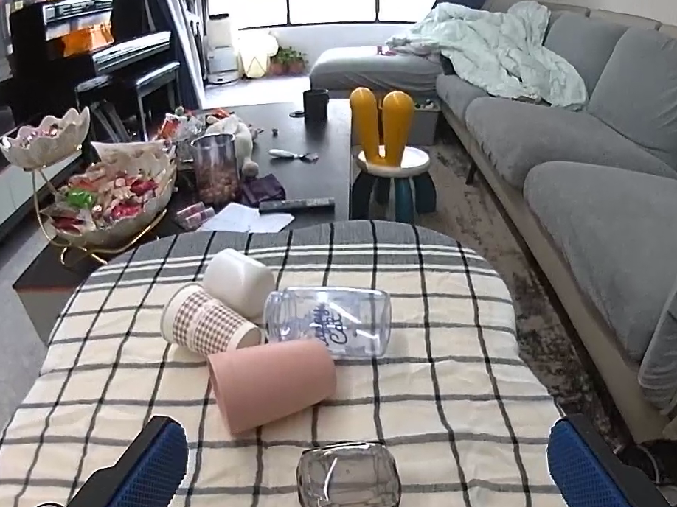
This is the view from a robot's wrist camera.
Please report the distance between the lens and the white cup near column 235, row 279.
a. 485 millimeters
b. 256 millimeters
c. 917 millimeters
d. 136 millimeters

a

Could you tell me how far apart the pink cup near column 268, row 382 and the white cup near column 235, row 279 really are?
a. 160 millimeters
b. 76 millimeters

a

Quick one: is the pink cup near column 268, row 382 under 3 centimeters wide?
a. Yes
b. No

b

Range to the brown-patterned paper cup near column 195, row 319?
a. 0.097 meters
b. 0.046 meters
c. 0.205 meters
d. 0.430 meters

d

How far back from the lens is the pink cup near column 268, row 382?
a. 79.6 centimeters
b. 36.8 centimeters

b

